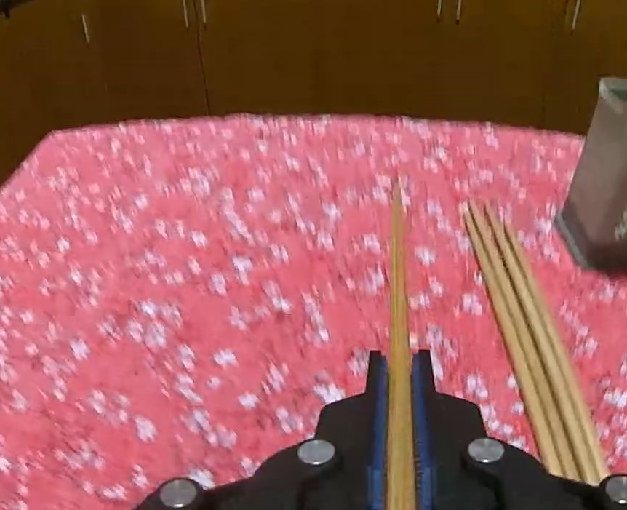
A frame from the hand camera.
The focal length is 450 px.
The estimated depth of the point at (x=622, y=66) from the camera is 1145 millimeters.
In this image, the depth of the point at (x=518, y=157) is roughly 331 millimeters.
From the lens, the point at (x=217, y=262) is about 269 millimeters away.
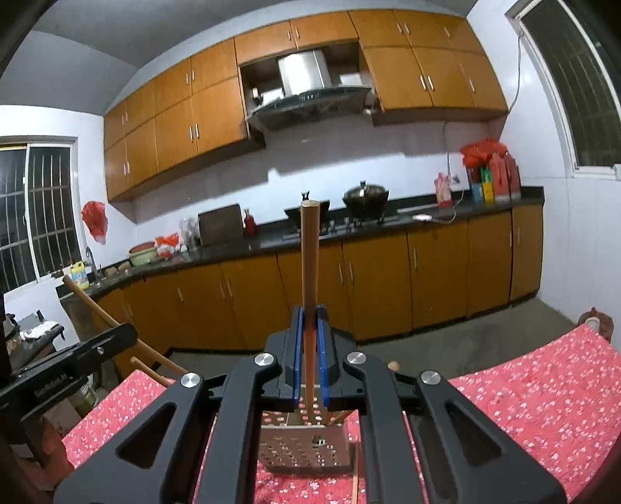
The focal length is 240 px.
The estimated depth of the point at (x=225, y=107) from the camera is 1394 millimeters.
In this image, the depth of the point at (x=384, y=94) is roughly 1270 millimeters.
From the lens, the point at (x=397, y=137) is about 1653 millimeters away.
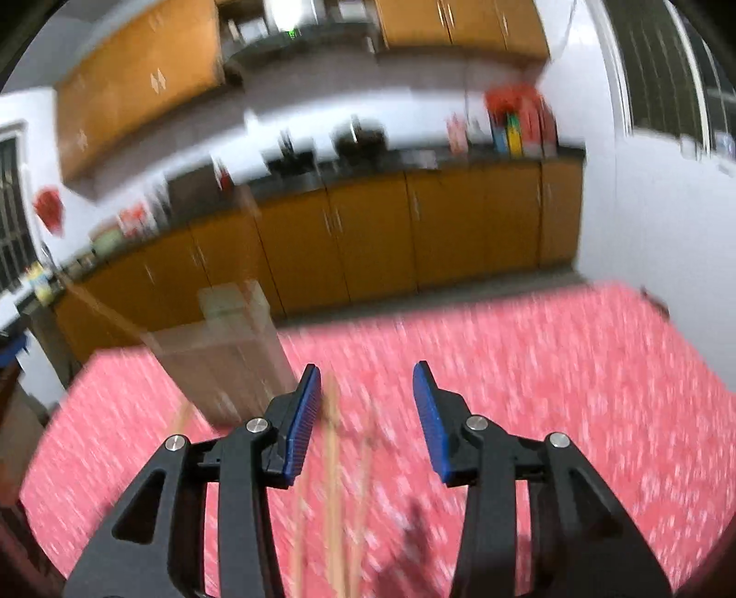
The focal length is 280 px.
The estimated depth of the point at (x=416, y=83) from the camera is 1451 millimeters.
In this image, the depth of the point at (x=489, y=171) is roughly 1252 millimeters.
From the lens, the point at (x=426, y=303) is about 1576 millimeters away.
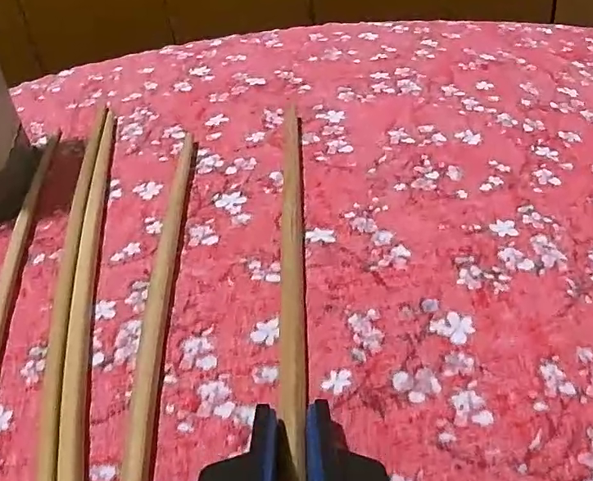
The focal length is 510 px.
The estimated depth of the point at (x=91, y=194) from the camera is 202 millimeters.
In this image, the depth of the point at (x=262, y=208) is roughly 192 millimeters.
From the lens, the point at (x=278, y=393) is about 133 millimeters away.
